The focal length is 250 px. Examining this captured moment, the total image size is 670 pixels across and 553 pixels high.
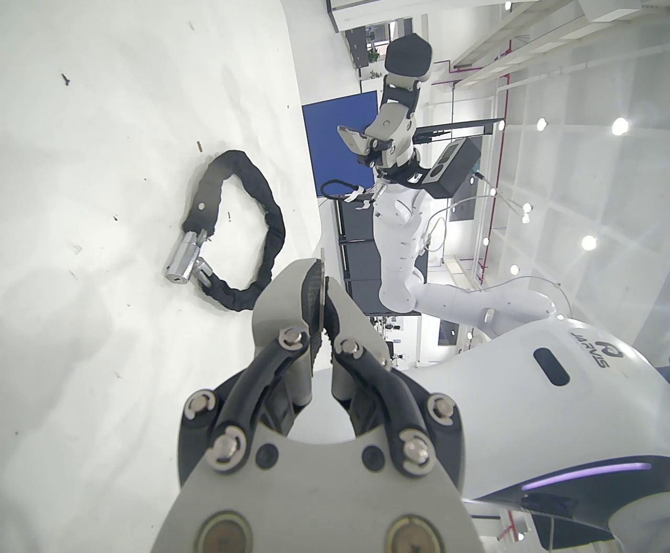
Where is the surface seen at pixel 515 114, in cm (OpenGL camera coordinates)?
(493.8, 419.4, -593.0)

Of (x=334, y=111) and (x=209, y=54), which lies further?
(x=334, y=111)

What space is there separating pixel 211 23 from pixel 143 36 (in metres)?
0.147

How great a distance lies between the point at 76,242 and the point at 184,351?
0.399 feet

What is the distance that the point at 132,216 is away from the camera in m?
0.183

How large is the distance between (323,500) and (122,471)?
188mm

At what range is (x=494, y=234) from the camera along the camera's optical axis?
265.45 inches

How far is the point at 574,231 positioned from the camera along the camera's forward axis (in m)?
4.764

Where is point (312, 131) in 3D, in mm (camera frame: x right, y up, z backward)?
(-38, 686, -1138)

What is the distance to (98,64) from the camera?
0.511 ft

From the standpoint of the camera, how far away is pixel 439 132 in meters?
2.153

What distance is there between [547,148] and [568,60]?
1672 mm

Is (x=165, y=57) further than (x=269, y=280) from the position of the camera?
No

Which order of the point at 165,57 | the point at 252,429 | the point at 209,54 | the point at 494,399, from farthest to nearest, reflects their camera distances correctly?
the point at 494,399
the point at 209,54
the point at 165,57
the point at 252,429

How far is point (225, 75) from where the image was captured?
0.318 meters

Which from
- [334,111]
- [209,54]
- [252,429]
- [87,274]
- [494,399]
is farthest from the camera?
[334,111]

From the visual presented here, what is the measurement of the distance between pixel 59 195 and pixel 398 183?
0.383 m

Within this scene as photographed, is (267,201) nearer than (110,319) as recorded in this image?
No

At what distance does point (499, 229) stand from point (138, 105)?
831.1 cm

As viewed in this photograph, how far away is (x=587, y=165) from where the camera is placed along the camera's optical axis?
14.088ft

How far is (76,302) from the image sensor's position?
5.62 inches

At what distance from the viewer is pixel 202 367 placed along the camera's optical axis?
9.71 inches

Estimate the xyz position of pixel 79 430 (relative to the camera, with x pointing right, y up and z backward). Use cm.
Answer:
(-14.2, -8.8, -13.5)
